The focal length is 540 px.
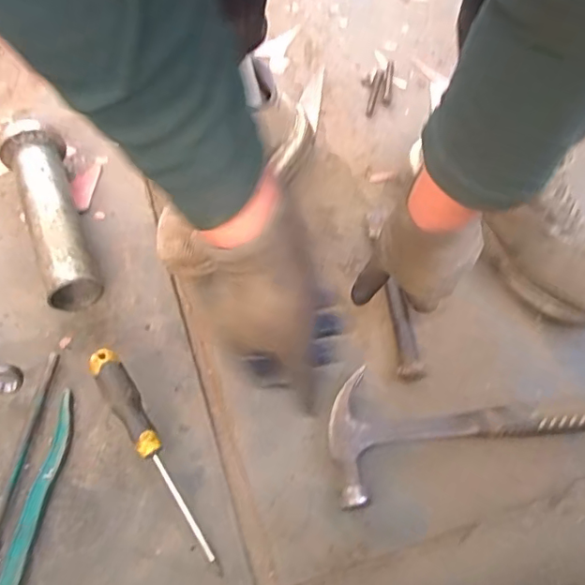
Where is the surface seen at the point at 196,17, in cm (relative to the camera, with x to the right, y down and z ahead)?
(-4.9, -13.9, 26.8)

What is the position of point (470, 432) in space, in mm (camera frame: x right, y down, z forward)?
(174, 137, 536)

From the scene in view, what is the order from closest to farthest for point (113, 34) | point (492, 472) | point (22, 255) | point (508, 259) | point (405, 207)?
point (113, 34), point (405, 207), point (492, 472), point (508, 259), point (22, 255)

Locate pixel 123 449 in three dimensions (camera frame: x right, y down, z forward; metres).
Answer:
(-0.172, 0.159, 0.554)

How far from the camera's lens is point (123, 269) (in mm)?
656

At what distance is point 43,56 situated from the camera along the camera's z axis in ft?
0.80

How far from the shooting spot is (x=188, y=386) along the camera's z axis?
58.5cm

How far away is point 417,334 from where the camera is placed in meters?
0.59

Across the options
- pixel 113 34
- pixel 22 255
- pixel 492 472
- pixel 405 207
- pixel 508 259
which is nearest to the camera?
pixel 113 34

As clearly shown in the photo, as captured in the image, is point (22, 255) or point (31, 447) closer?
point (31, 447)

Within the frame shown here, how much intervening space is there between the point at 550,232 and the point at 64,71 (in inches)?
19.81

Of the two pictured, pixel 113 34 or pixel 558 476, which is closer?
pixel 113 34

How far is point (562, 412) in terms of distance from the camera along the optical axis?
532mm

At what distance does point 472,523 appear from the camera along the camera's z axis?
51.6 centimetres

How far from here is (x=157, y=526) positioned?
1.701 feet

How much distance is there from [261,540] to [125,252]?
36.7cm

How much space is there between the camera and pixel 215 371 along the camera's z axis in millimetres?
590

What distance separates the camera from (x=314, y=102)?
2.550 ft

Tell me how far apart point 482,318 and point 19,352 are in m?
0.52

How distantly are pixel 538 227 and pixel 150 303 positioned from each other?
0.44 m

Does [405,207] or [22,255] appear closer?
[405,207]

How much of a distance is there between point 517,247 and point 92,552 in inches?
20.81

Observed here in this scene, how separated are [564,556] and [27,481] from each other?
1.702 feet
